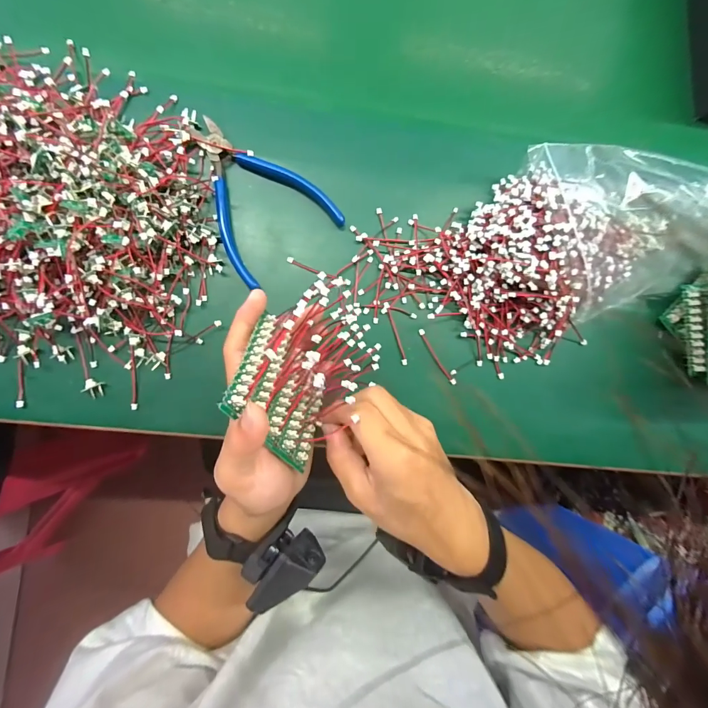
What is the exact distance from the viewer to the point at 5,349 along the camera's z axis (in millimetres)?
293

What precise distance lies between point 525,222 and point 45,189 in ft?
1.166

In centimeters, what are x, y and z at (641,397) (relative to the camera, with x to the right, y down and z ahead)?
(28.5, 4.3, 36.0)

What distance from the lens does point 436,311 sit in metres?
0.325

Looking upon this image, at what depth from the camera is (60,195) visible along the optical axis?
0.847ft

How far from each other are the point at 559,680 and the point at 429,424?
0.743 feet

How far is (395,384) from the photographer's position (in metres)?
0.325

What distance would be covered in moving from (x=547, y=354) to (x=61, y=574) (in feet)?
3.445

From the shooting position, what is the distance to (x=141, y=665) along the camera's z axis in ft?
0.882

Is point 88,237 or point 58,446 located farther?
point 58,446

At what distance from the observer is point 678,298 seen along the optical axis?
0.338 metres

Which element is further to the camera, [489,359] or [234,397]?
[489,359]

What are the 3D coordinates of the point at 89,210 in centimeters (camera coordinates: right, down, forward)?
(-18.8, -10.2, 25.9)

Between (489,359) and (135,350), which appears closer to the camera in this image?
(135,350)

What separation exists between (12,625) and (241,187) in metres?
0.973

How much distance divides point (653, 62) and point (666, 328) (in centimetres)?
34.3

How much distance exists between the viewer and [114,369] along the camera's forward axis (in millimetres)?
301

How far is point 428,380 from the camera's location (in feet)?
1.078

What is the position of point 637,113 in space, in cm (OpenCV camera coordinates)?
(35.6, -30.3, 45.7)

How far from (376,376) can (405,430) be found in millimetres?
88

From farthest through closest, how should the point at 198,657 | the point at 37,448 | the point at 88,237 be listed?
the point at 37,448 → the point at 198,657 → the point at 88,237

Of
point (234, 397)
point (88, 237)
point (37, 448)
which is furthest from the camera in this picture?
point (37, 448)

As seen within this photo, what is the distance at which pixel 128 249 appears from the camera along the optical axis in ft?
0.910
